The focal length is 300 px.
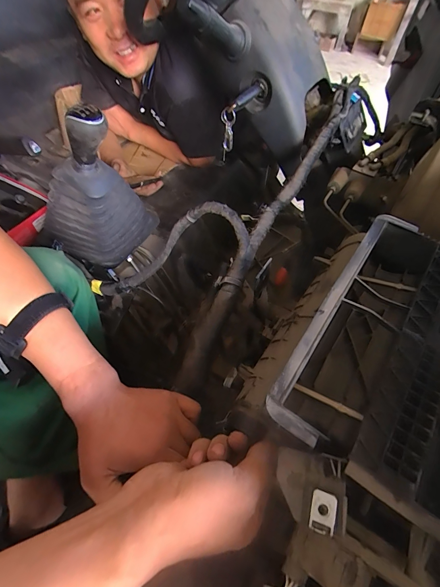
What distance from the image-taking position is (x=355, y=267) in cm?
30.3

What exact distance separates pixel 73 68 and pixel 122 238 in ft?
2.856

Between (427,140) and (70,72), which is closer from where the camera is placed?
(427,140)

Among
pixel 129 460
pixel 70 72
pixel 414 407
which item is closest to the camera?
pixel 414 407

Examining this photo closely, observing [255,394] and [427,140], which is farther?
[427,140]

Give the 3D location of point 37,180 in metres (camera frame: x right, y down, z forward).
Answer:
(-0.432, -0.268, 0.718)

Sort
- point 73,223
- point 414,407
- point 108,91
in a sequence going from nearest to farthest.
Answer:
point 414,407, point 73,223, point 108,91

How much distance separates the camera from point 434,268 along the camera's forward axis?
1.019ft

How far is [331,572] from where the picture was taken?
20.5 centimetres

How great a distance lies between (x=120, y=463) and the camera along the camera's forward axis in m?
0.270

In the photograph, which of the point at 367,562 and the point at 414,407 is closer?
the point at 367,562

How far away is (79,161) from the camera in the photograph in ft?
1.417

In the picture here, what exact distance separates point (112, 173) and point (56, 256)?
163 mm

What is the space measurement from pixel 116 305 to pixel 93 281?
7.8 cm

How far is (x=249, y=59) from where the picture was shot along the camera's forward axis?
0.497 m

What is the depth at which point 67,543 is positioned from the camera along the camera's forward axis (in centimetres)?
18.2

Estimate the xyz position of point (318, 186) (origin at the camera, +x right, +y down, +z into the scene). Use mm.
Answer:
(204, -221, 626)

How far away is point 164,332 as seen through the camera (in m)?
0.638

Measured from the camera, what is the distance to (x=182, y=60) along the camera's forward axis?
0.627 meters

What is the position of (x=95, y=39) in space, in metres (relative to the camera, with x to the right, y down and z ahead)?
(-0.247, -0.506, 0.604)

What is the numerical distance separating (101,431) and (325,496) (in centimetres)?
20.1

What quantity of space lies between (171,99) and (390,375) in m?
0.692

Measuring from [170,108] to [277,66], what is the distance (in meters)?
0.278
